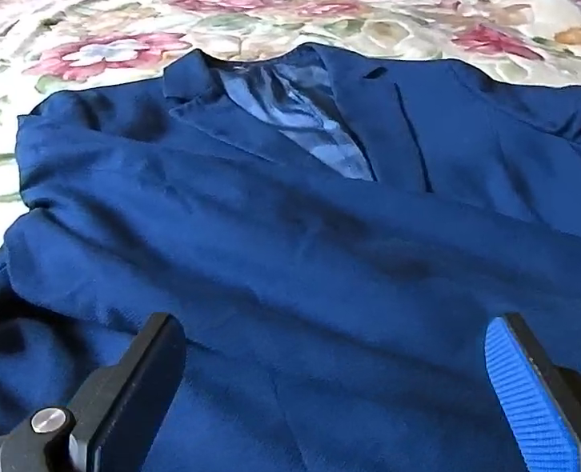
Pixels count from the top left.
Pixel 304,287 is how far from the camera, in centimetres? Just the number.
20.4

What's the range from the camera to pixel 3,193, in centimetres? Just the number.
28.9

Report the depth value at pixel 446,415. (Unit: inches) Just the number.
6.4

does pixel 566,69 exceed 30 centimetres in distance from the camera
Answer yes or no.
Yes.

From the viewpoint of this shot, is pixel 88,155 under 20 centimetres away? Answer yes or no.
No.

